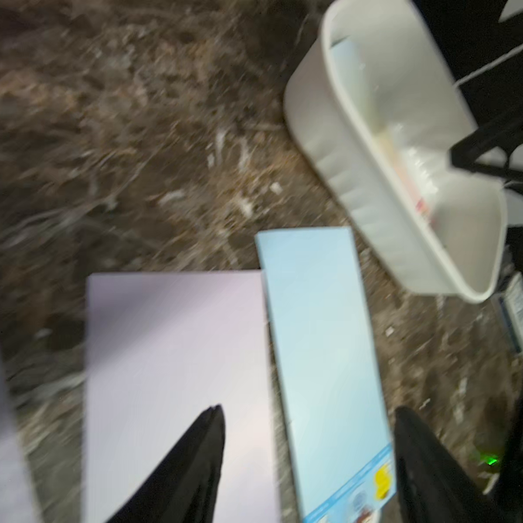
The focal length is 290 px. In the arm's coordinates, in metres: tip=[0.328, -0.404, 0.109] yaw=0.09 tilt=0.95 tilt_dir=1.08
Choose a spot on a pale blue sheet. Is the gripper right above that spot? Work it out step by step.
Pale blue sheet: at (320, 343)
Where the gripper would land: (204, 388)
Gap right in the picture: about 0.084 m
Gap up in the picture: about 0.023 m
Picture right, in the arm's axes = (cos(yaw), sin(yaw)) = (cos(0.09), sin(0.09)) = (0.996, 0.090)
Picture up, in the arm's axes = (-sin(yaw), cos(yaw)) = (-0.090, 0.996)
Move = gap right * picture right + gap up * picture up = 0.084 * (0.996, 0.090) + 0.023 * (-0.090, 0.996) = (0.082, 0.030) m
Goal = tip + move = (0.328, -0.404) + (0.082, 0.030) = (0.410, -0.374) m
Length of the move = sqrt(0.082^2 + 0.030^2) = 0.087 m
Lined up (within 0.02 m)? 0.087 >= 0.02, so no
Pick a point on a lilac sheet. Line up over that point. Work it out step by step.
Lilac sheet: at (171, 352)
Where the gripper would land: (204, 388)
Gap right in the picture: about -0.020 m
Gap up in the picture: about 0.019 m
Picture right, in the arm's axes = (cos(yaw), sin(yaw)) = (cos(0.09), sin(0.09)) = (0.996, 0.090)
Picture up, in the arm's axes = (-sin(yaw), cos(yaw)) = (-0.090, 0.996)
Move = gap right * picture right + gap up * picture up = -0.020 * (0.996, 0.090) + 0.019 * (-0.090, 0.996) = (-0.022, 0.017) m
Goal = tip + move = (0.328, -0.404) + (-0.022, 0.017) = (0.306, -0.387) m
Length of the move = sqrt((-0.022)^2 + 0.017^2) = 0.028 m
Lined up already (within 0.02 m)? 0.028 >= 0.02, so no
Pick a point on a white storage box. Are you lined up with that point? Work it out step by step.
White storage box: at (348, 190)
Where the gripper would land: (204, 388)
Gap right in the picture: about 0.095 m
Gap up in the picture: about 0.134 m
Picture right, in the arm's axes = (cos(yaw), sin(yaw)) = (cos(0.09), sin(0.09)) = (0.996, 0.090)
Picture up, in the arm's axes = (-sin(yaw), cos(yaw)) = (-0.090, 0.996)
Move = gap right * picture right + gap up * picture up = 0.095 * (0.996, 0.090) + 0.134 * (-0.090, 0.996) = (0.083, 0.142) m
Goal = tip + move = (0.328, -0.404) + (0.083, 0.142) = (0.411, -0.262) m
Length of the move = sqrt(0.083^2 + 0.142^2) = 0.164 m
Lined up (within 0.02 m)? 0.164 >= 0.02, so no
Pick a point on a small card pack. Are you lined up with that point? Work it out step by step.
Small card pack: at (517, 312)
Where the gripper would land: (204, 388)
Gap right in the picture: about 0.432 m
Gap up in the picture: about 0.059 m
Picture right, in the arm's axes = (cos(yaw), sin(yaw)) = (cos(0.09), sin(0.09)) = (0.996, 0.090)
Picture up, in the arm's axes = (-sin(yaw), cos(yaw)) = (-0.090, 0.996)
Move = gap right * picture right + gap up * picture up = 0.432 * (0.996, 0.090) + 0.059 * (-0.090, 0.996) = (0.425, 0.098) m
Goal = tip + move = (0.328, -0.404) + (0.425, 0.098) = (0.753, -0.306) m
Length of the move = sqrt(0.425^2 + 0.098^2) = 0.436 m
Lined up (within 0.02 m)? 0.436 >= 0.02, so no
